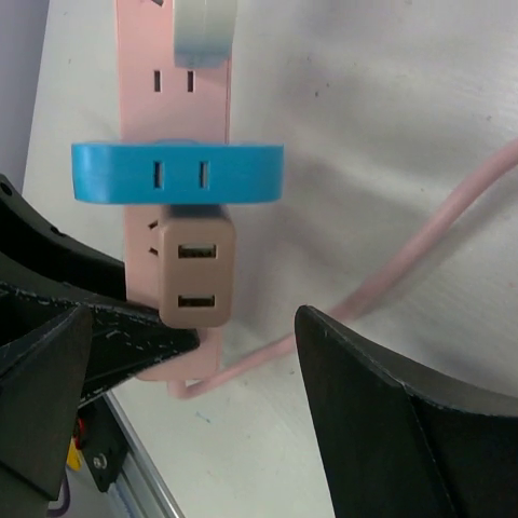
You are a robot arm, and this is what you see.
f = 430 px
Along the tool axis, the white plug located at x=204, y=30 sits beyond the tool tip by 4cm.
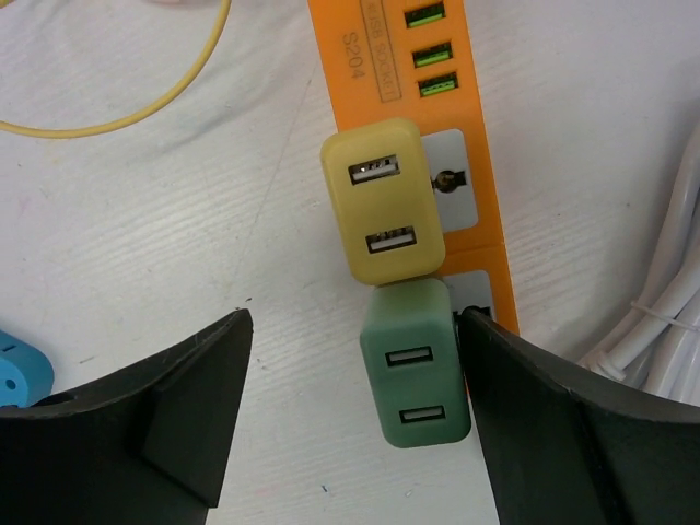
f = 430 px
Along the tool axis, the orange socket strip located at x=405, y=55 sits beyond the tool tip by 4cm.
